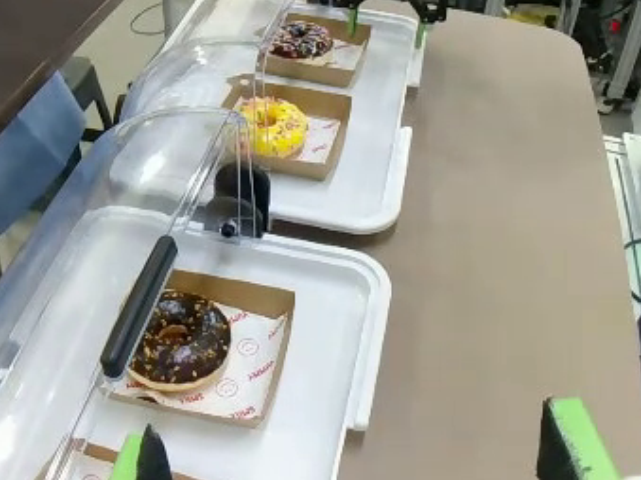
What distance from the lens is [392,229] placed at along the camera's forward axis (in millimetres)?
759

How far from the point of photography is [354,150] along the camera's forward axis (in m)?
0.851

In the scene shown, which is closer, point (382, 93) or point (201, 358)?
point (201, 358)

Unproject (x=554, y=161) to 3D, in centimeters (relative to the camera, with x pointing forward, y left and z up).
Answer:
(93.4, -33.4, 11.0)

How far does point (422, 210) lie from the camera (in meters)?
0.794

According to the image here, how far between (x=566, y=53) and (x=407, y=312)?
810mm

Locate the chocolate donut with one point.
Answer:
[184, 339]

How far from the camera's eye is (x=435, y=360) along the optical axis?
0.634 meters

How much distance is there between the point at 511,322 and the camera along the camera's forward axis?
69.0 centimetres

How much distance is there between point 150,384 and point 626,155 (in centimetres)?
115.3

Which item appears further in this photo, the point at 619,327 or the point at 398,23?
the point at 398,23

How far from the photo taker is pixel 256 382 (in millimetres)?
564

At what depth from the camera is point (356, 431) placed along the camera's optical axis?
0.560 m

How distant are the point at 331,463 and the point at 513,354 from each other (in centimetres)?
23.1

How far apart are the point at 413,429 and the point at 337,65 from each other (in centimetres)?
61.2

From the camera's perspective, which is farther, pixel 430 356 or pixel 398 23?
pixel 398 23

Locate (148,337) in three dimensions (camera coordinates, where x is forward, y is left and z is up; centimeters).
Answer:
(57.4, 14.8, -8.4)

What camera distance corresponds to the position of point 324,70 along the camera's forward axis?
961 mm
